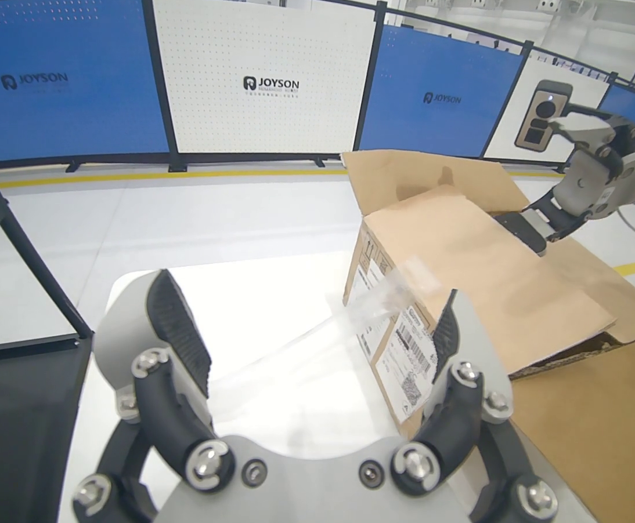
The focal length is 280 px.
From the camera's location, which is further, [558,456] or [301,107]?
[301,107]

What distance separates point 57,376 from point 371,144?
2.69 metres

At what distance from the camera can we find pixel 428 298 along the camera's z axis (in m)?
0.25

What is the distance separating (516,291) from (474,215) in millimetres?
109

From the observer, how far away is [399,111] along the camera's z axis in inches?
97.67

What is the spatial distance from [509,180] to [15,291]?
1.78 metres

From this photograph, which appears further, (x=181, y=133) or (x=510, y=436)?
(x=181, y=133)

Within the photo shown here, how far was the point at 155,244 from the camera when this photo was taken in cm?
147.4

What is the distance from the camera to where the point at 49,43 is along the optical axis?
148.0cm

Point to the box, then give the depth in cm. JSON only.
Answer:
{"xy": [456, 249], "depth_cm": 29.1}

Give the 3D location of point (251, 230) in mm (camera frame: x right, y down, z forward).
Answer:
(-403, -189, 1697)

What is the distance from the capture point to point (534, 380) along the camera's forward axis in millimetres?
201

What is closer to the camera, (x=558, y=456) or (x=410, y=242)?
(x=558, y=456)

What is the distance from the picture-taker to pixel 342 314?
441mm

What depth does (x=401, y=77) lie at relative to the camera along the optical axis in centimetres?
229.4

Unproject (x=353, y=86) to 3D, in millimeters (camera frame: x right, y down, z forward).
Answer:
(279, -1382, 2240)

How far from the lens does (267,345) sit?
0.38 metres

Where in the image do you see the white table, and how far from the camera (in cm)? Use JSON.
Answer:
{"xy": [267, 305], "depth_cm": 43.8}

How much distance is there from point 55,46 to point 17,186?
36.69 inches
